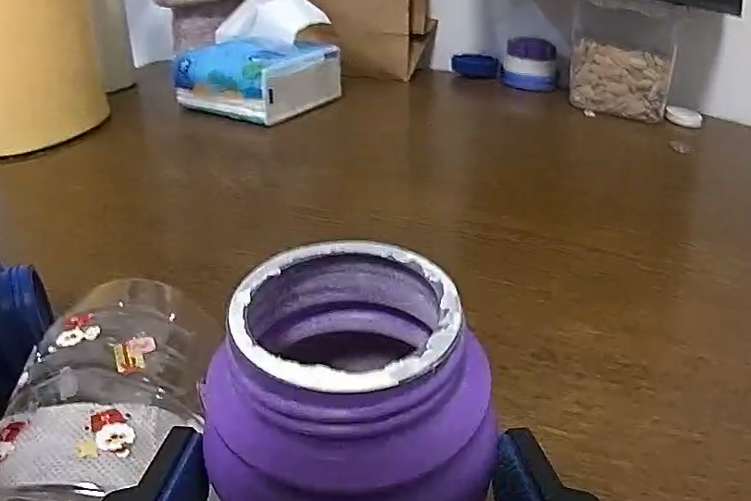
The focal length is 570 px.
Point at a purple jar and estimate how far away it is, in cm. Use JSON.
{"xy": [351, 425], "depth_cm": 8.6}
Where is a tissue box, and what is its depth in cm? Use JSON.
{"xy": [264, 82], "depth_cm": 44.5}
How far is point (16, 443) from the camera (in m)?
0.12
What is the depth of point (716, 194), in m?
0.35
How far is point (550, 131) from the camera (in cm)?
44.7
